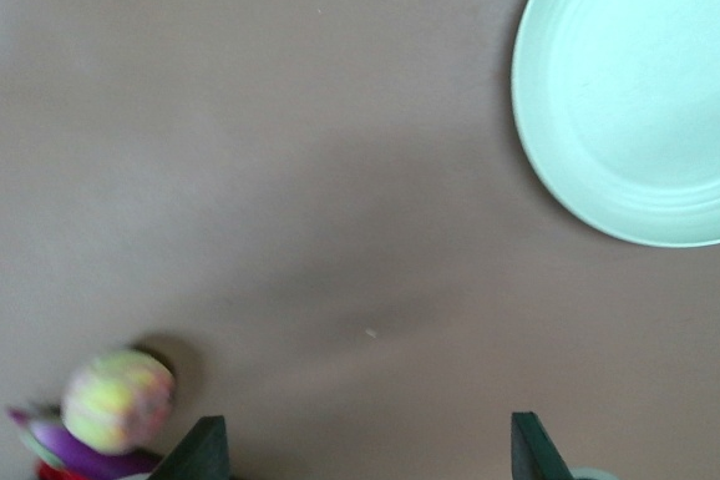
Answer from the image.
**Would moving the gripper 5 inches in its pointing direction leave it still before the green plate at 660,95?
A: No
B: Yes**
B

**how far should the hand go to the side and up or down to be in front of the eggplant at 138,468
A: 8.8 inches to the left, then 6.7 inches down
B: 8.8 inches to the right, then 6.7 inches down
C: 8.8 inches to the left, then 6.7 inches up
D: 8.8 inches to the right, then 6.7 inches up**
A

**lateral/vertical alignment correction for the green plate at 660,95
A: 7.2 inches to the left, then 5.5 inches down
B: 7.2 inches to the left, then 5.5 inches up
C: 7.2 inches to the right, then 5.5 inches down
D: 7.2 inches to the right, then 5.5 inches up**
D

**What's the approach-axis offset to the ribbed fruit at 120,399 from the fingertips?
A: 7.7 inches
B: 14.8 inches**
A

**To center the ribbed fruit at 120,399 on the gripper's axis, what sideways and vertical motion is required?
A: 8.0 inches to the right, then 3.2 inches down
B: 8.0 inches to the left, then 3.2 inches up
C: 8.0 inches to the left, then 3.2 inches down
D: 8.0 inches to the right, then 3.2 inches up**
C

